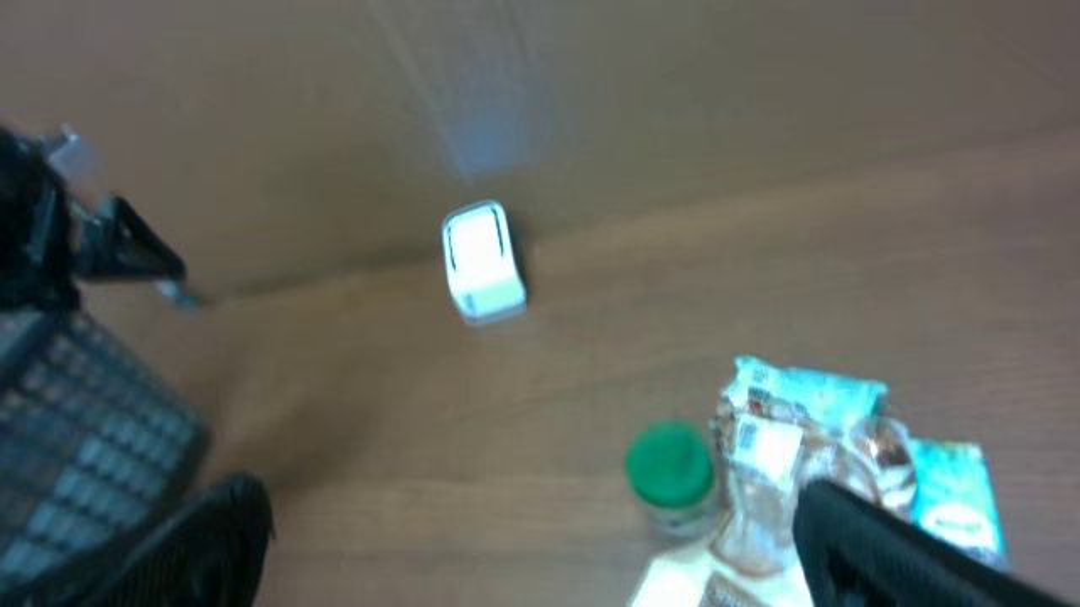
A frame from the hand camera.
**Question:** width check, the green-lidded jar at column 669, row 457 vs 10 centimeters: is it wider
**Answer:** No

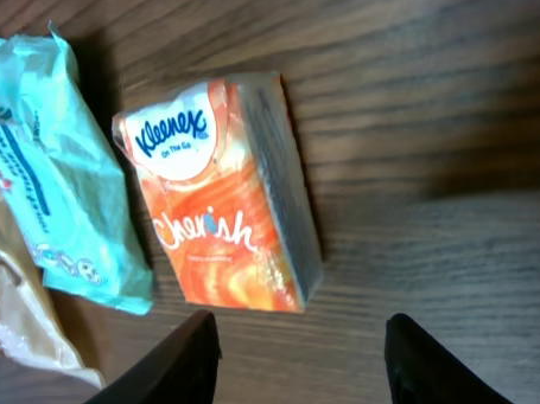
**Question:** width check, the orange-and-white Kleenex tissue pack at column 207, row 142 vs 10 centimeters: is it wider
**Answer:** No

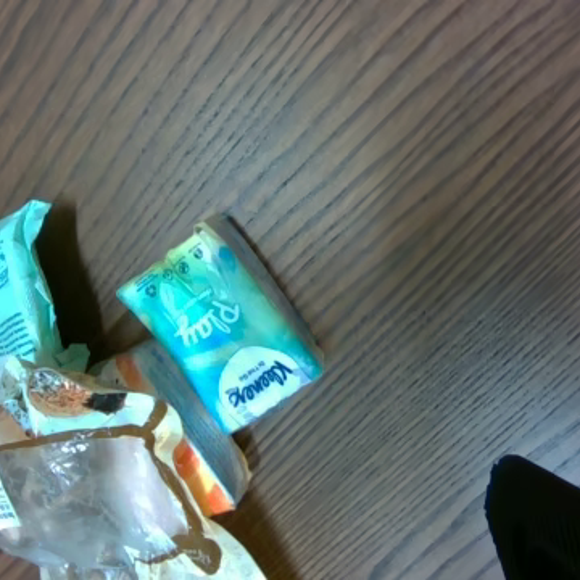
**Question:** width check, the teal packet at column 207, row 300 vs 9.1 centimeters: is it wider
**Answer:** No

